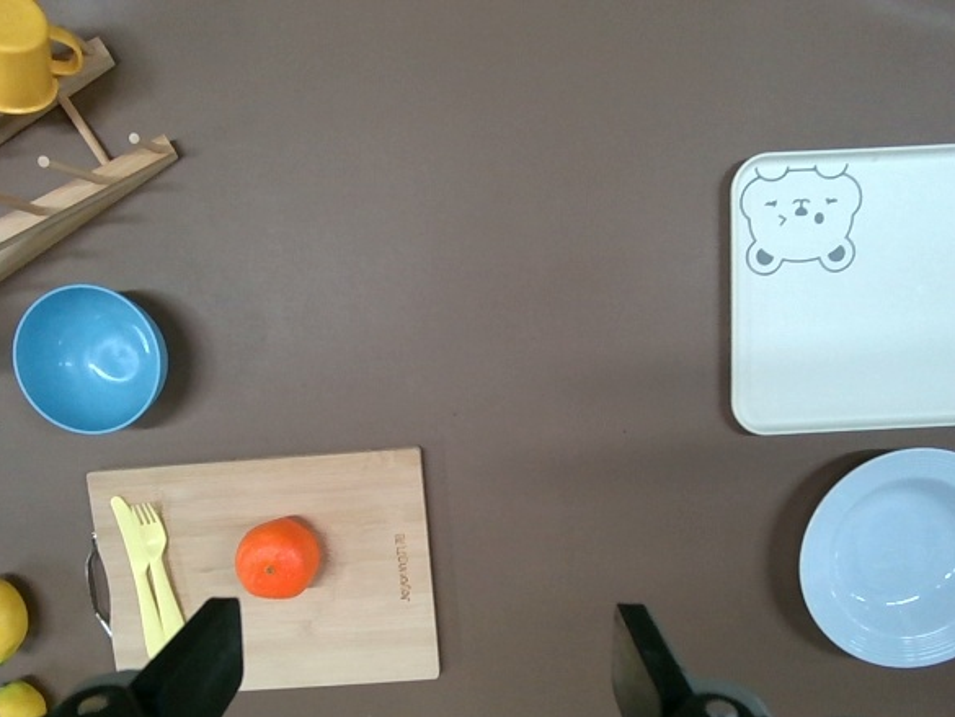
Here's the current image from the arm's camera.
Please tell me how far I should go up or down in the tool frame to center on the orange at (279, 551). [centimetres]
down 11.0 centimetres

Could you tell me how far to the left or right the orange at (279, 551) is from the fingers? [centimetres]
left 16.1 centimetres

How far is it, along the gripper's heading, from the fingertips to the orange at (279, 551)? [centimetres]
about 39.7 centimetres

